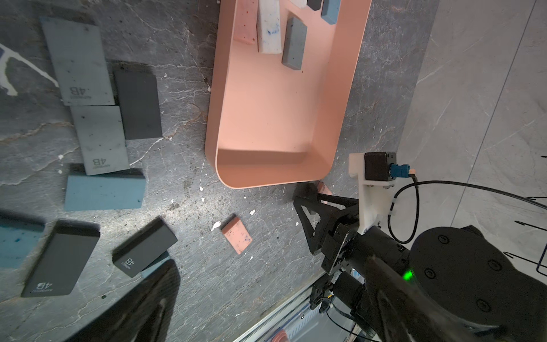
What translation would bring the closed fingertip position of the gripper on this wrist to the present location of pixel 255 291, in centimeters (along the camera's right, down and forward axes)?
(-2.7, 14.2, 21.2)

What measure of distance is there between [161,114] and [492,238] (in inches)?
31.14

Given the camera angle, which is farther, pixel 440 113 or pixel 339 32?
pixel 440 113

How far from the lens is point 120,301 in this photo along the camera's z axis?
68mm

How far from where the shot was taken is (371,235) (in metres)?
0.220

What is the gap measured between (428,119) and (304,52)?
56.8cm

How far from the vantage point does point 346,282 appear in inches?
18.66

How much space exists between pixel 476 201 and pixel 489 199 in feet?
0.079

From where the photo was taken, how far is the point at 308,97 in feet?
0.872

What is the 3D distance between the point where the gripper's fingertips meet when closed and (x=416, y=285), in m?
0.117

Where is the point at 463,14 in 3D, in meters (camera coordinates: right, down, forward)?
(0.526, -0.382, 0.523)

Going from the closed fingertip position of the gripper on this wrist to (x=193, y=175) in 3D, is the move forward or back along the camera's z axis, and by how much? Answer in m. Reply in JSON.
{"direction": "forward", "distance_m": 0.095}

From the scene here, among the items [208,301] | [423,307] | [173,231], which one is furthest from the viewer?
[208,301]

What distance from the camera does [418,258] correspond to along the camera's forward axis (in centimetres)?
13.7

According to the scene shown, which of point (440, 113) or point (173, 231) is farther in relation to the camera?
point (440, 113)

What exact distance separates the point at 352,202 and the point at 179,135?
23.3 centimetres

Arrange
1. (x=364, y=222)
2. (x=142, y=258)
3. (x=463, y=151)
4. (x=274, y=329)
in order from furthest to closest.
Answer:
(x=463, y=151) > (x=274, y=329) > (x=364, y=222) > (x=142, y=258)

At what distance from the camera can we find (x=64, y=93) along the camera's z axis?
11.4 cm

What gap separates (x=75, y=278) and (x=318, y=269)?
416 millimetres

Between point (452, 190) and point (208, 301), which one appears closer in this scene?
point (208, 301)

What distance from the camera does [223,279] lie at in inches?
9.94

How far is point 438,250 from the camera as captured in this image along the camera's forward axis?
0.136m

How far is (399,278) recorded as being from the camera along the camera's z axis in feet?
0.253

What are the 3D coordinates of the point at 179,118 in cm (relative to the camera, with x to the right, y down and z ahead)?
(-8.2, -3.7, 16.9)

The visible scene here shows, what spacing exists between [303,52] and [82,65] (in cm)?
19.8

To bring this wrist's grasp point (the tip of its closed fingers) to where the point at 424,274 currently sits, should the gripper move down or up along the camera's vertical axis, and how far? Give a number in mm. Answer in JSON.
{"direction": "down", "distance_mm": 20}

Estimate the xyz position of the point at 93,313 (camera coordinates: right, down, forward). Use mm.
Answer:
(-153, 120, 163)
